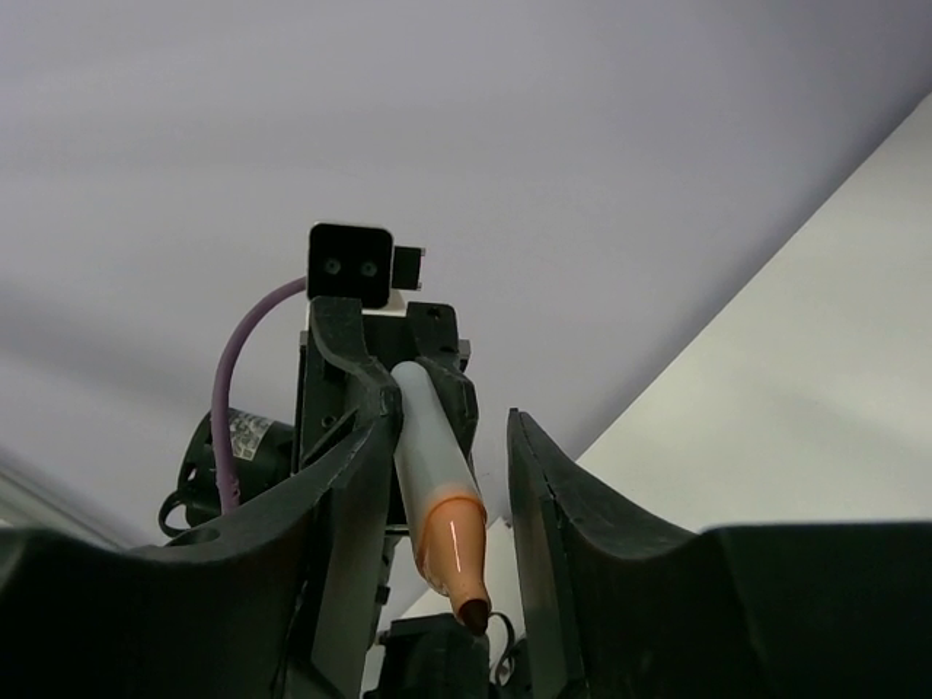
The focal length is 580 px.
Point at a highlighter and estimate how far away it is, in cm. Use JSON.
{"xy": [444, 510], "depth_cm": 12.1}
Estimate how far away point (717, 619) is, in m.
0.033
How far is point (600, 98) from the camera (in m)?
0.588
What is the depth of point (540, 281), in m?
0.626
